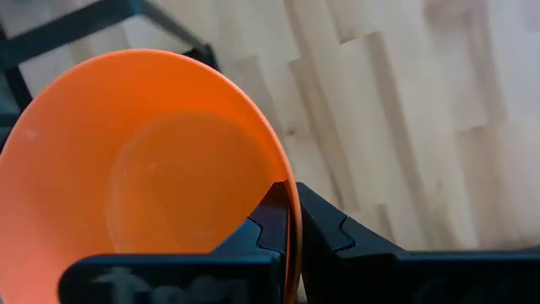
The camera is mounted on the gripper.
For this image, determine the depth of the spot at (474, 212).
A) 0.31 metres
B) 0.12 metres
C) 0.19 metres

A) 0.31 metres

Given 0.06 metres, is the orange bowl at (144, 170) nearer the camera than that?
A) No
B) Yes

A) No

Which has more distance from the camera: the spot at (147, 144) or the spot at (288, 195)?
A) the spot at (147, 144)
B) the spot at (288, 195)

A) the spot at (147, 144)

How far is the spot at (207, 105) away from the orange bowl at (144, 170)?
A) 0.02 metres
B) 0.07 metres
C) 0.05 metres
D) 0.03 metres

C) 0.05 metres

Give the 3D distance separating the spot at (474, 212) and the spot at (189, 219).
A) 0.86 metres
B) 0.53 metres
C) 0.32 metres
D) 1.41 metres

C) 0.32 metres

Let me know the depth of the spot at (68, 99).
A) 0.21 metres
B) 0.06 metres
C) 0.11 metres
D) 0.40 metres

C) 0.11 metres

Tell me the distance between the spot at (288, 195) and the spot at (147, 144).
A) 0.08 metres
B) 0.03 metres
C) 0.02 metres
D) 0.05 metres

A) 0.08 metres

